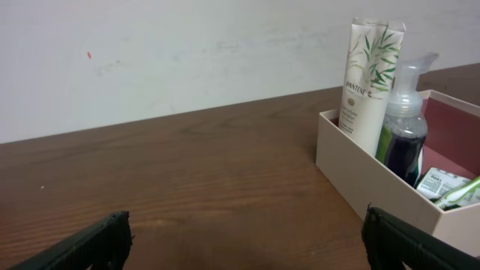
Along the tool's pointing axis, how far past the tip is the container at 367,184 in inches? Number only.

5.6

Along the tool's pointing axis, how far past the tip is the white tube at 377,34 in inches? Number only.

7.4

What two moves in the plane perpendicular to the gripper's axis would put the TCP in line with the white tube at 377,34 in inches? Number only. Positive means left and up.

(-5.3, 2.2)

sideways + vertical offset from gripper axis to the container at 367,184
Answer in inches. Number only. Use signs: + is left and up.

(-5.4, -3.5)

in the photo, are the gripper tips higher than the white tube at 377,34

no

